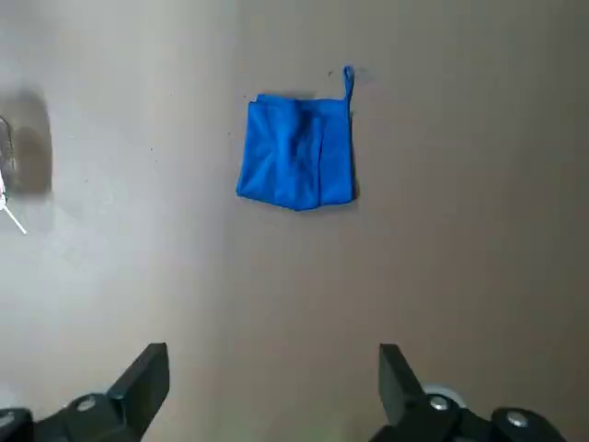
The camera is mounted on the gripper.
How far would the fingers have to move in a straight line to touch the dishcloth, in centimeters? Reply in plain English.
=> approx 37.0 cm
